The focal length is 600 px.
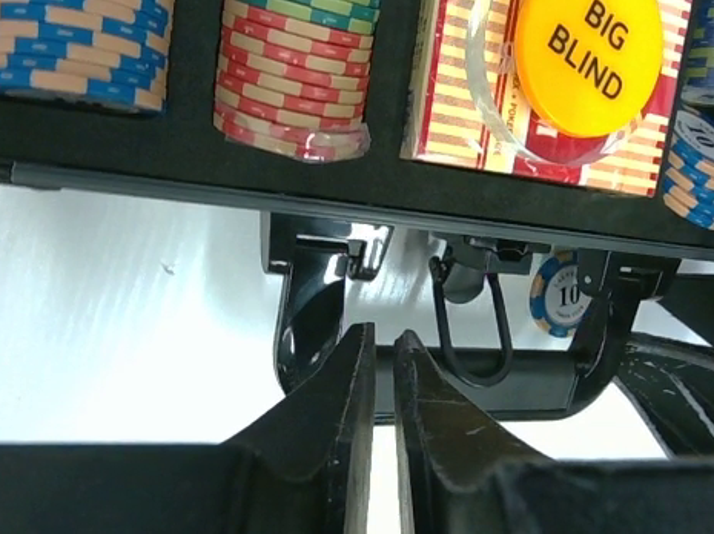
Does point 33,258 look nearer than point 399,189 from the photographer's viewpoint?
No

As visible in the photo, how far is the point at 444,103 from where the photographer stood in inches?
5.82

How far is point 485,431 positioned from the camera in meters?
0.082

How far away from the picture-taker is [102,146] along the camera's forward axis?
134 mm

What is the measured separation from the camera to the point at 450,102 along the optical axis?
148 millimetres

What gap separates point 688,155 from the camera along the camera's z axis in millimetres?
203

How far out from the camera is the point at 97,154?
134 millimetres

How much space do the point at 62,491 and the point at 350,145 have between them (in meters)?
0.123

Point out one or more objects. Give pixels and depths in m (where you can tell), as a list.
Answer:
- case handle (475,393)
- red card deck (450,91): 0.148 m

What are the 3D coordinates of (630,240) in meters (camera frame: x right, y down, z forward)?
(0.091, -0.009, 0.196)

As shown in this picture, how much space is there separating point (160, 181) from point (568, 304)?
186 mm

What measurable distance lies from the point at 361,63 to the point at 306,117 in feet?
0.064

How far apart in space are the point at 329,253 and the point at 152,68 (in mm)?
67

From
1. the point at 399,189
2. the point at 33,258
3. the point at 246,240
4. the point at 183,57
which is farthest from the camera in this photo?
the point at 246,240

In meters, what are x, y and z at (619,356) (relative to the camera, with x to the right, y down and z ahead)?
(0.098, 0.033, 0.219)

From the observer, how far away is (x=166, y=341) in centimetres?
20.9

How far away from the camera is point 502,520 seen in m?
0.038

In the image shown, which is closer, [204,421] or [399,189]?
[399,189]
